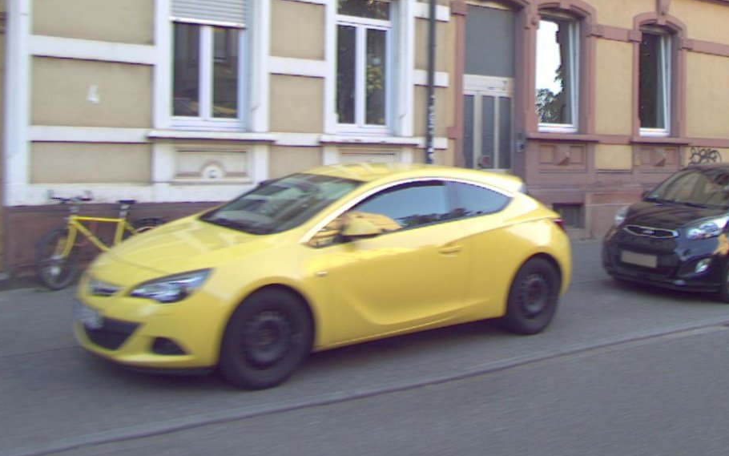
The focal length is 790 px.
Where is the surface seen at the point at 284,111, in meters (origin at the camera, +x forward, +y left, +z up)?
(10.53, 1.06, 1.50)

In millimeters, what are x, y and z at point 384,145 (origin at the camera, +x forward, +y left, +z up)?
(11428, -302, 1163)

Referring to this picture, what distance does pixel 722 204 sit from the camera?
28.2 feet

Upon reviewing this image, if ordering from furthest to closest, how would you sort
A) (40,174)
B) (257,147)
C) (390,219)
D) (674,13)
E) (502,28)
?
(674,13), (502,28), (257,147), (40,174), (390,219)

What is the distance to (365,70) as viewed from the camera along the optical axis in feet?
38.0

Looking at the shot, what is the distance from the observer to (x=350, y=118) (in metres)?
11.3

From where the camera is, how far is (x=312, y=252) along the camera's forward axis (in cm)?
570

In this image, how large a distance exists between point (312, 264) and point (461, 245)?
1.42 metres

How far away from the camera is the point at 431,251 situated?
20.7 feet

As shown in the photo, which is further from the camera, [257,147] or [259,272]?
[257,147]

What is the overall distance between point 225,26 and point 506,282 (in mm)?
6118

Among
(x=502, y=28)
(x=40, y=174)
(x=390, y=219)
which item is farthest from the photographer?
(x=502, y=28)

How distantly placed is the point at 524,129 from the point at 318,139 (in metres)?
3.91

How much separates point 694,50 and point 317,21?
8.69m

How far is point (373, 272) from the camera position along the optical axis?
5.98 m

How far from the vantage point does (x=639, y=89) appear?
1726cm

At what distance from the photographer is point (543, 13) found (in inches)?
581

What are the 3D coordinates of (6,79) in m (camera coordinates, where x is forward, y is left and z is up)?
(8.70, 3.91, 1.56)

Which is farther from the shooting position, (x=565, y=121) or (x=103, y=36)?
(x=565, y=121)

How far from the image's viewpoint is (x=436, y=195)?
6.44 metres

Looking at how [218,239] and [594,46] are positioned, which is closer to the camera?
[218,239]

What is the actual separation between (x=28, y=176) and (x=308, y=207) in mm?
4536

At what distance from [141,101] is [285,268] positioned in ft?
15.8
